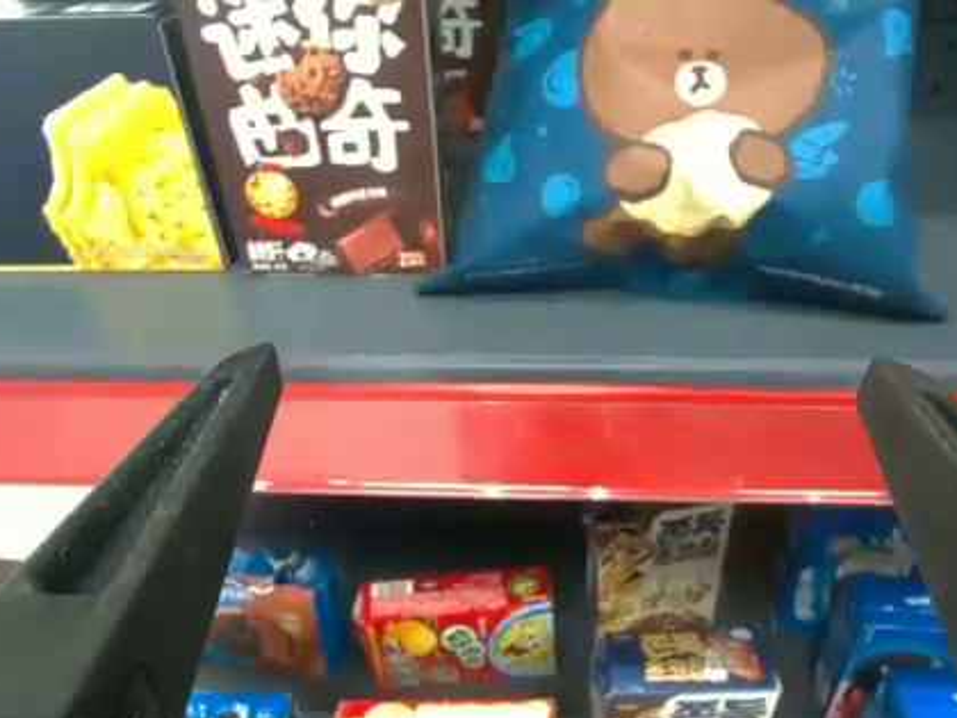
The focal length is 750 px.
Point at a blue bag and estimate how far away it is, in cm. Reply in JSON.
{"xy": [689, 174], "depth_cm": 26.2}
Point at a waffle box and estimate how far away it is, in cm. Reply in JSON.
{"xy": [684, 684], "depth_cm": 46.4}
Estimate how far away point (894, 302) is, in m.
0.286
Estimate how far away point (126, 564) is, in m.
0.083
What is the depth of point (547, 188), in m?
0.276
